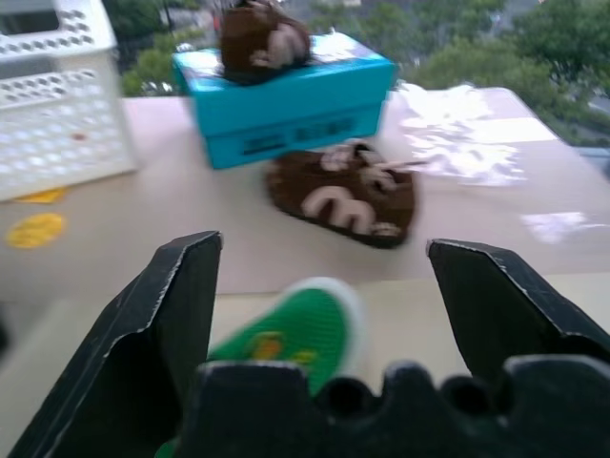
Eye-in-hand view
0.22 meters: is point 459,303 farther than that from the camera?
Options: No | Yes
No
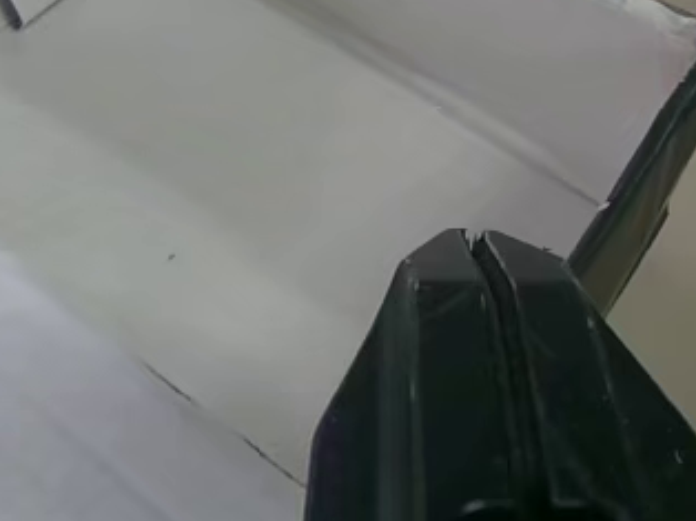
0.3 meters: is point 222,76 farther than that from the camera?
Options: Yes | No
No
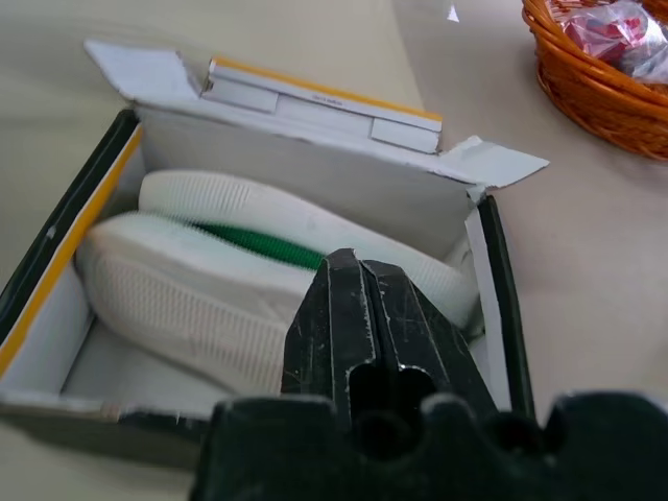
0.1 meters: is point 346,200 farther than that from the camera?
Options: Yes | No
Yes
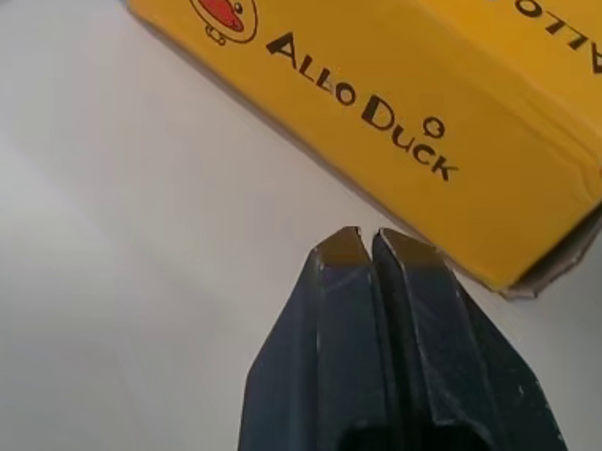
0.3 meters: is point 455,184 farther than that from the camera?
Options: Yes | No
No
